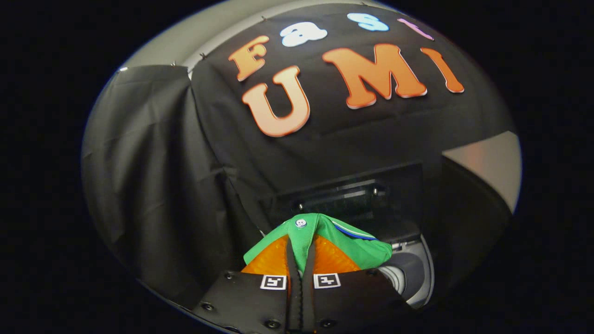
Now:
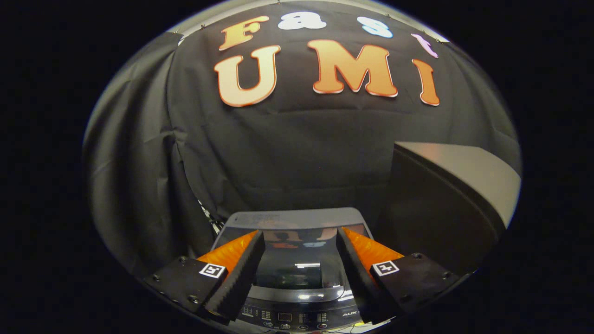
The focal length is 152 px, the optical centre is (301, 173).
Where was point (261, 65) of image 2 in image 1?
[288, 90]
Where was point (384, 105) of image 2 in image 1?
[419, 105]
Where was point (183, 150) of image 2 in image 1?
[236, 184]
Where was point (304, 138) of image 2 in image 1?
[353, 156]
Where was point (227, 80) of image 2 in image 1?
[261, 111]
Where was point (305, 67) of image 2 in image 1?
[331, 83]
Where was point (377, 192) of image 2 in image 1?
[431, 195]
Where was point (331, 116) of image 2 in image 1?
[373, 130]
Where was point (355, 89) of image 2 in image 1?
[387, 96]
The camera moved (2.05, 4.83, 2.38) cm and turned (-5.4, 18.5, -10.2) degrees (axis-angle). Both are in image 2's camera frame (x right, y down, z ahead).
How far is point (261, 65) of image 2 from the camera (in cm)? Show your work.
In image 1: (288, 90)
Lens distortion: too large to triangulate
Estimated depth ≈ 48.1 cm
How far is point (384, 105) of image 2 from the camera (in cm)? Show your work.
In image 1: (419, 105)
Lens distortion: too large to triangulate
Estimated depth ≈ 51.7 cm
